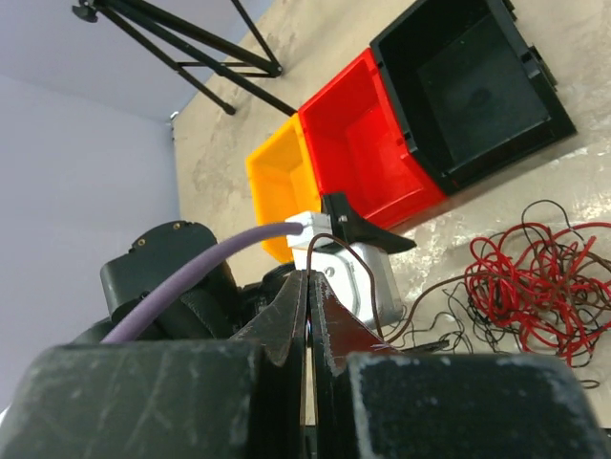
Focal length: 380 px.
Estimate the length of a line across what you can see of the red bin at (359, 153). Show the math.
Physical span ~ 18.0 cm
Edges: (327, 85), (397, 223)
Apparent span = sqrt((397 - 327)**2 + (223 - 85)**2) = 155 px
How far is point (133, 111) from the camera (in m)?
0.939
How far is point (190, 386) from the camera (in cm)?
3.1
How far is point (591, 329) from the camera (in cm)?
30.7
